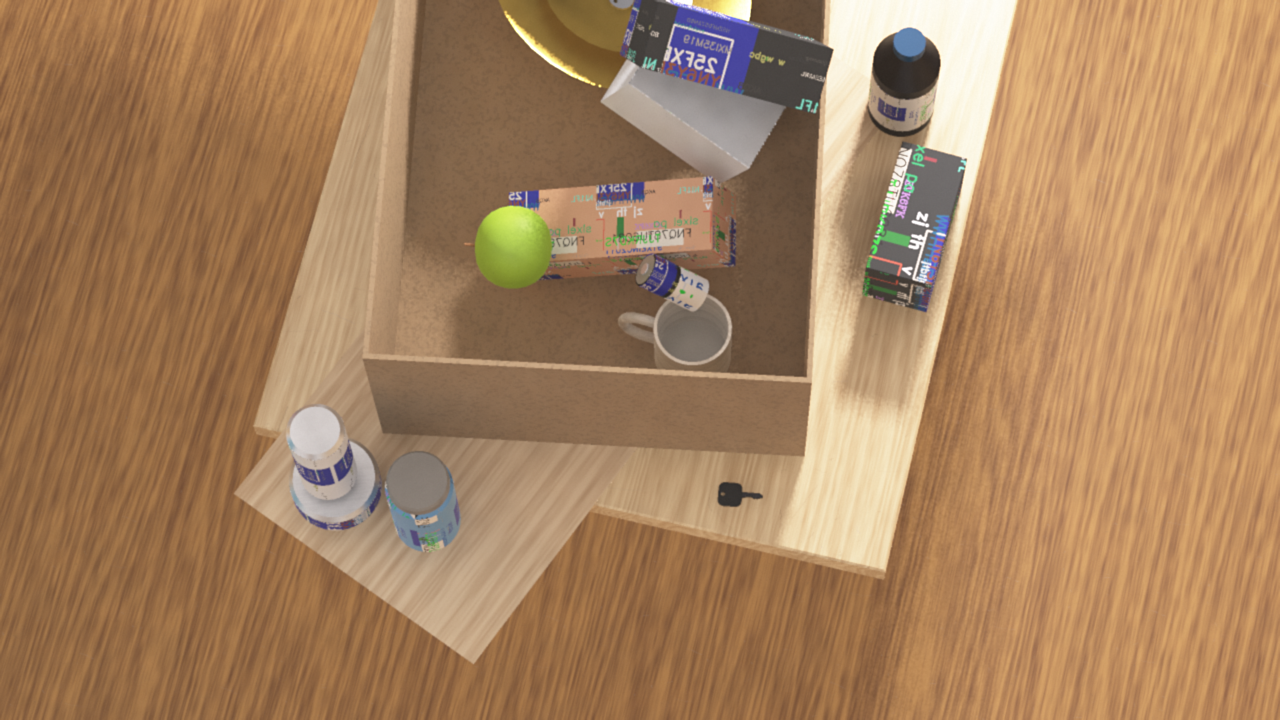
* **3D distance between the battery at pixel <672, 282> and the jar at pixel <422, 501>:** 0.31 m
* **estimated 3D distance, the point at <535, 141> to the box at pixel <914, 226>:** 0.39 m
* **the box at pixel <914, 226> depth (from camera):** 3.37 m
